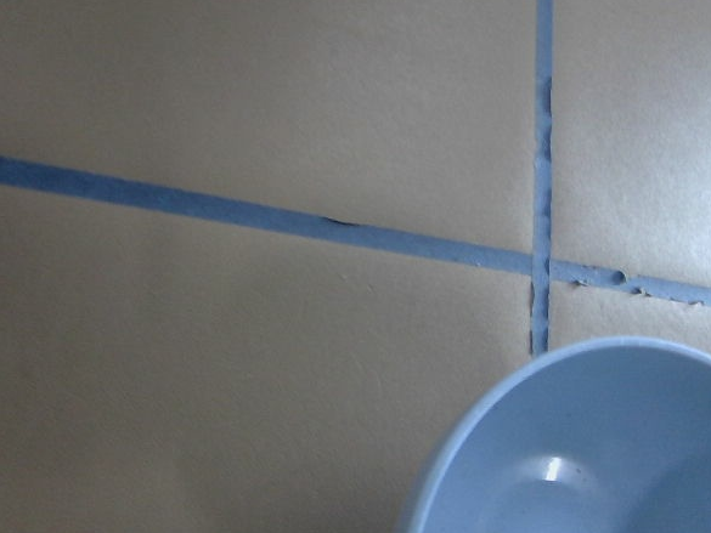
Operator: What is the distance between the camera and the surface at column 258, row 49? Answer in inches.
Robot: Around 9.0 in
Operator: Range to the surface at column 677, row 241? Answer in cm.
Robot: Around 29.2 cm
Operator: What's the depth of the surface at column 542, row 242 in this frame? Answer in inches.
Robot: Around 10.3 in
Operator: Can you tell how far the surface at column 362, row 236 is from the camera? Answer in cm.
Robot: Around 23.1 cm
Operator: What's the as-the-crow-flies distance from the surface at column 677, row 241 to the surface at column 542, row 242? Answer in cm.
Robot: Around 8.5 cm
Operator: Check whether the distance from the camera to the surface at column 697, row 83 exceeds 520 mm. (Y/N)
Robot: N
